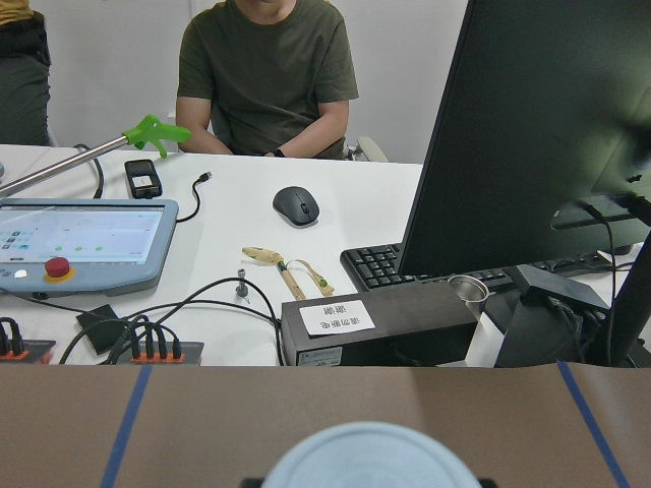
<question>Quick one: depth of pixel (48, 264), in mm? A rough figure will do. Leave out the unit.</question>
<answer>615</answer>
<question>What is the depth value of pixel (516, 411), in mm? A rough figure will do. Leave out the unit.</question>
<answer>421</answer>
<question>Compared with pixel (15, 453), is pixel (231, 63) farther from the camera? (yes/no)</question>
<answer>Yes.</answer>
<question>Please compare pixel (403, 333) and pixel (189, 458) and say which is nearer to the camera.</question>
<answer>pixel (189, 458)</answer>
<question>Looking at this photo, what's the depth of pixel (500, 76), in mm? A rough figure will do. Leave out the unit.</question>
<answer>393</answer>
